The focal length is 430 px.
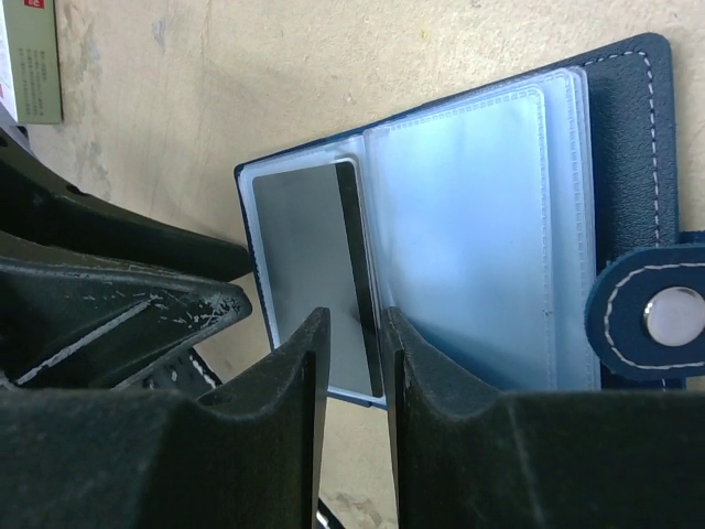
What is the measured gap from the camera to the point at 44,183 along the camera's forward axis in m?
0.17

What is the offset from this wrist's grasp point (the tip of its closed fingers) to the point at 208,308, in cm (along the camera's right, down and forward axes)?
(-5.6, -0.2, 1.4)

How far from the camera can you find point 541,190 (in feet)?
0.31

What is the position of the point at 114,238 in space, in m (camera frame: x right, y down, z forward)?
(-0.105, -0.014, 0.184)

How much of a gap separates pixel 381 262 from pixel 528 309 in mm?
51

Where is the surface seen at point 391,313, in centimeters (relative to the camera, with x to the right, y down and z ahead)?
(1.0, 1.3, 13.4)

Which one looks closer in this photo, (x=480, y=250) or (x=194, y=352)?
(x=480, y=250)

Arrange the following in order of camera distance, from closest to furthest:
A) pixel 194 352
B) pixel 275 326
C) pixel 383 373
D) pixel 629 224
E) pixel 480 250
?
pixel 629 224, pixel 480 250, pixel 383 373, pixel 275 326, pixel 194 352

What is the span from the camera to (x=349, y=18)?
5.53 inches

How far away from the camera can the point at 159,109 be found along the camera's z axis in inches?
9.79

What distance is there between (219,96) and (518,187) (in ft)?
0.52

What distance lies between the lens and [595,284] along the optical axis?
8.5 cm

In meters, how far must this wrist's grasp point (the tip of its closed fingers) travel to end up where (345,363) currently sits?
0.03

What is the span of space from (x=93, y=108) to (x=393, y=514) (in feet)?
1.13

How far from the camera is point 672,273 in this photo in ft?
0.27

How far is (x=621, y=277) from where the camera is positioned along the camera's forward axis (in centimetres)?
8.4

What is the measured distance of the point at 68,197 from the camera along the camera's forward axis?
0.18m

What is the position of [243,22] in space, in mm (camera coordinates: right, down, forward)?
(-48, -104, 179)

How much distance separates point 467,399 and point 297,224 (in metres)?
0.11

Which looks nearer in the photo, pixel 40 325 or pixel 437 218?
pixel 437 218

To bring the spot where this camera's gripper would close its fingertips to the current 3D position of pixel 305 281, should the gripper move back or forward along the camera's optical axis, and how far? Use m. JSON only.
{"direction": "forward", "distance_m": 0.021}

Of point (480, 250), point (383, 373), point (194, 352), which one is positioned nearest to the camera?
point (480, 250)

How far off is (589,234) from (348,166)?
0.08m

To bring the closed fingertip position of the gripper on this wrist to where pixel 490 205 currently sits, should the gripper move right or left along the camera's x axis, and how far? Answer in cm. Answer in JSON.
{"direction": "right", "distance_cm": 3.3}

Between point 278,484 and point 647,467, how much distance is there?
1.93 inches

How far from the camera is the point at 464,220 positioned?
111mm

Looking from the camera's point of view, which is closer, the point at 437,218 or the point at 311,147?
the point at 437,218
